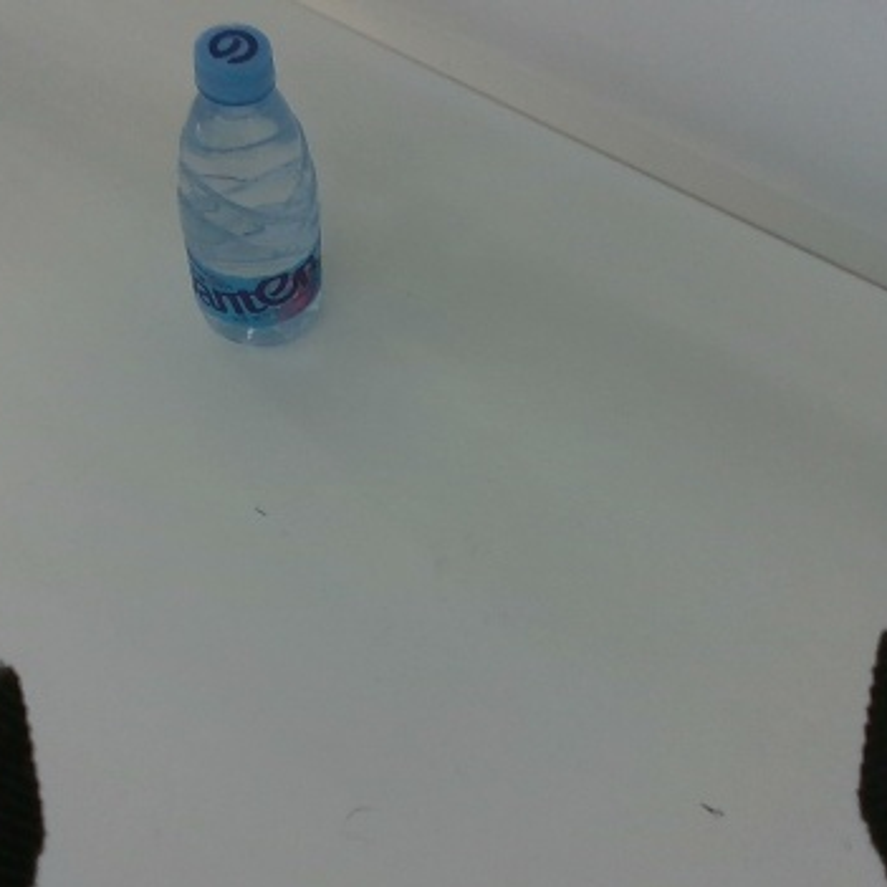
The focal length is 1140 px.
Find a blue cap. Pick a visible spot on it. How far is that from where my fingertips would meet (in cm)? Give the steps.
Where the fingertips would meet: at (459, 768), depth ≈ 11.9 cm
Blue cap: at (236, 77), depth ≈ 46.6 cm
Forward = object depth − fingertip depth = 46.6 − 11.9 = 34.7 cm
Right of the fingertips ≈ -7.0 cm
Down from the fingertips ≈ -18.8 cm
Straight-line distance = √(forward² + right² + down²) = √(34.7² + (-7.0)² + (-18.8)²) = 40.1 cm
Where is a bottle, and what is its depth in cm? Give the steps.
Location: (246, 175)
Edge pixels: (177, 190), (313, 179)
Size in pixels = √((313 − 177)² + (190 − 179)²) = 136 px
True size ≈ 6.2 cm
Distance from the camera = focal length × true size / size in pixels = 1140 × 6.2 / 136 = 52.0 cm
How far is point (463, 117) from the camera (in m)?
0.685
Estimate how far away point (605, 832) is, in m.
0.478
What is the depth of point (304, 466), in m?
0.556
